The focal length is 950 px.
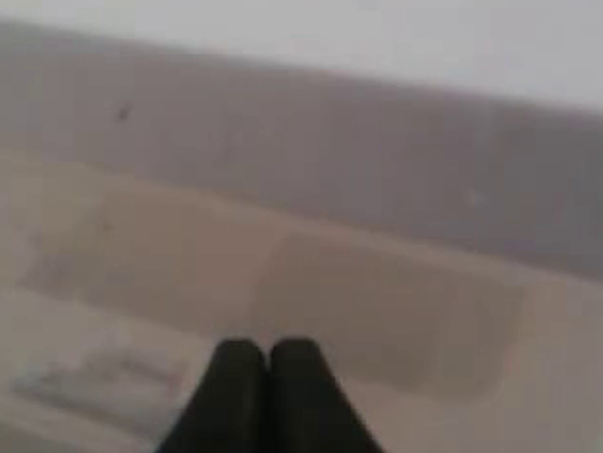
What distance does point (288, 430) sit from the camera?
0.10 m

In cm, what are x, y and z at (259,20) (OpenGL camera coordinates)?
(-0.5, 2.2, -10.2)

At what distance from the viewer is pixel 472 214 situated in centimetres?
9.2

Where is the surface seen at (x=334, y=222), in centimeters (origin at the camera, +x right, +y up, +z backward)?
(0.3, 0.0, -9.9)

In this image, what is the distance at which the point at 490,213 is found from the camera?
91 mm

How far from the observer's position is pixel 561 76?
0.288 ft

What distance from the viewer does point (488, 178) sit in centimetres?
9.0

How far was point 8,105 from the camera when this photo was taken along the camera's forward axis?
0.11 meters

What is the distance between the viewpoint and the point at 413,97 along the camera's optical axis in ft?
0.29

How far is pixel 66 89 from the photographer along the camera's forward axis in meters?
0.10

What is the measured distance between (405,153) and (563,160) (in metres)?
0.01

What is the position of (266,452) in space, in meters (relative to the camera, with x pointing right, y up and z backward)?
(-0.004, -0.023, -0.098)

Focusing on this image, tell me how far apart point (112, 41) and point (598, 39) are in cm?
5.0

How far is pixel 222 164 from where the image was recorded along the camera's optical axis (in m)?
0.10

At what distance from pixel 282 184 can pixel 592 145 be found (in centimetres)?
3.2

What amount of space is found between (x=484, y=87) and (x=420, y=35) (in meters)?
0.01

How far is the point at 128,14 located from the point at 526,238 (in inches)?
1.94
